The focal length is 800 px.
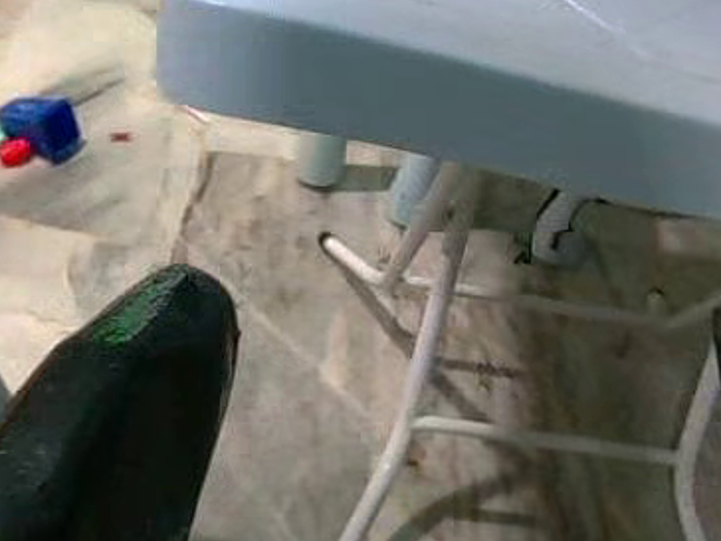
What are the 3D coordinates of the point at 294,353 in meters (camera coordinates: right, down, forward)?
(-0.083, 0.107, 1.035)

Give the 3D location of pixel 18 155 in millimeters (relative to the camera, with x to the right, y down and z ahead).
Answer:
(-485, -164, 1160)

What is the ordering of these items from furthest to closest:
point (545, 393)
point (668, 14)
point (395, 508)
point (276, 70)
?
1. point (545, 393)
2. point (395, 508)
3. point (668, 14)
4. point (276, 70)

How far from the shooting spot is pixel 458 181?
74.5 cm

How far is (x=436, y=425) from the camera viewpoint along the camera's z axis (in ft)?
2.803

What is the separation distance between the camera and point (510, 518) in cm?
93.9

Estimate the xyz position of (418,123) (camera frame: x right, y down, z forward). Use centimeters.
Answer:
(2.0, -4.9, 26.6)

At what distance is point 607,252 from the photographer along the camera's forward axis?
1.274 m

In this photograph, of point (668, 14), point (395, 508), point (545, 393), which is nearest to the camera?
point (668, 14)

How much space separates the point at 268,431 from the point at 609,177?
0.748m

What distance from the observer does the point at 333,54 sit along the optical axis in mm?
254

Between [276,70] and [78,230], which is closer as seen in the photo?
[276,70]

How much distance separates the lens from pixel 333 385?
1.015m

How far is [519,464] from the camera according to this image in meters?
0.987

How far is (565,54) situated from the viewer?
273 millimetres

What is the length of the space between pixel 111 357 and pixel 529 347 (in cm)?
109.7

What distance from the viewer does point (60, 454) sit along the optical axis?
63 millimetres

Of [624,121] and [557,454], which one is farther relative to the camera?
[557,454]

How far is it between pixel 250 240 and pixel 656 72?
2.984 feet

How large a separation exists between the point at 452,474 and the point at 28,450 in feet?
3.097

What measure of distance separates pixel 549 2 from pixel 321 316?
0.808 meters

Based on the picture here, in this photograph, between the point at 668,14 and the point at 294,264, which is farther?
the point at 294,264

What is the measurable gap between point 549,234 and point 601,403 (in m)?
0.277
